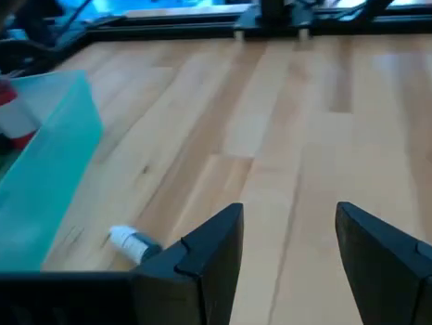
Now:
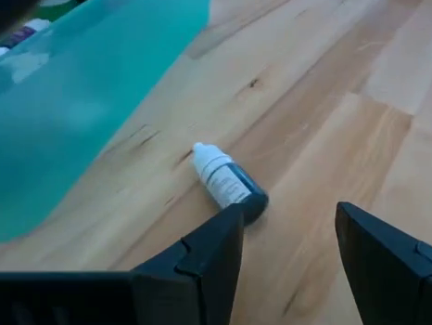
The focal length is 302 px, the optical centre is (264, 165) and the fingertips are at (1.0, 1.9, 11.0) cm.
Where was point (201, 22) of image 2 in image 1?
[99, 134]
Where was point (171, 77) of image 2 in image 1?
[85, 184]
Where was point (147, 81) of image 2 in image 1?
[67, 194]
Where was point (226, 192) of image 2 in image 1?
[134, 251]
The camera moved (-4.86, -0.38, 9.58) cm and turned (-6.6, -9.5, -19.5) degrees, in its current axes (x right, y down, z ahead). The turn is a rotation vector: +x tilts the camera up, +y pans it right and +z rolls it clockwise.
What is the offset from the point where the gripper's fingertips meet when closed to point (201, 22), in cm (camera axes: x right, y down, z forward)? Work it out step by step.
Same point in image 1: (99, 134)
Lens distortion: small
Without the rotation = (99, 134) rotated by (6.6, 9.5, 19.5) degrees = (179, 59)
Parallax in y = 59 − 22 = 37 px
Pixels from centre = 59 − 165 = -106 px
Depth = (focal length × move down − pixels from centre × move ahead) ÷ parallax = (302 × (-0.38) − (-106) × 9.58) ÷ 37 = (-114.76 − (-1015.48)) ÷ 37 = 900.72 ÷ 37 = 24.3 cm
Right of the camera = (x − centre x) × depth ÷ focal length = (201 − 264) × 24.3 ÷ 302 = -5.1 cm
Down from the camera = (y − centre y) × depth ÷ focal length = (22 − 165) × 24.3 ÷ 302 = -11.5 cm
From the fingertips = (right, down, depth) − fingertips = (-5.1, -11.5, 24.3) − (1.0, 1.9, 11.0) = (-6.1, -13.4, 13.3) cm
If I closed now, would that point be between the fingertips? no
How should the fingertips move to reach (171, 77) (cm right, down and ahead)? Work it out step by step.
Same point in image 1: (85, 184)
Lens distortion: small
Without the rotation = (85, 184) rotated by (6.6, 9.5, 19.5) degrees = (154, 101)
Parallax in y = 101 − 77 = 24 px
Pixels from centre = 101 − 165 = -64 px
Depth = (focal length × move down − pixels from centre × move ahead) ÷ parallax = (302 × (-0.38) − (-64) × 9.58) ÷ 24 = (-114.76 − (-613.12)) ÷ 24 = 498.36 ÷ 24 = 20.8 cm
Right of the camera = (x − centre x) × depth ÷ focal length = (171 − 264) × 20.8 ÷ 302 = -6.4 cm
Down from the camera = (y − centre y) × depth ÷ focal length = (77 − 165) × 20.8 ÷ 302 = -6.1 cm
From the fingertips = (right, down, depth) − fingertips = (-6.4, -6.1, 20.8) − (1.0, 1.9, 11.0) = (-7.4, -8.0, 9.8) cm
If I closed now, would that point be between the fingertips? no
